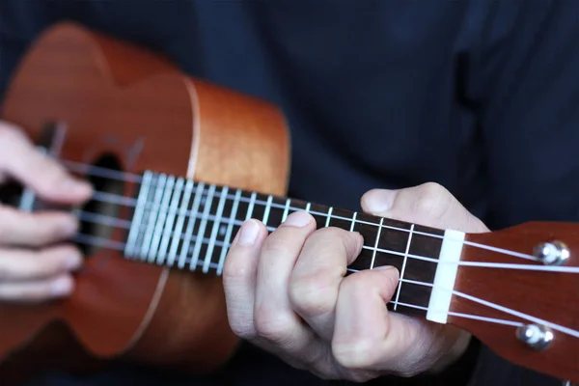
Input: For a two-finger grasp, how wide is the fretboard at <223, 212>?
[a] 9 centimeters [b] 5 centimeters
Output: b
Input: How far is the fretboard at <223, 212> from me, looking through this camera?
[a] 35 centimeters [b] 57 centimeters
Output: b
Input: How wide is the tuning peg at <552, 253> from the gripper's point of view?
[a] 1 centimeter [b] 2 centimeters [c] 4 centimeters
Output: a
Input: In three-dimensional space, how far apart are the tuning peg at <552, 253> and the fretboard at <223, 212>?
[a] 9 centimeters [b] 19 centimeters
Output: b
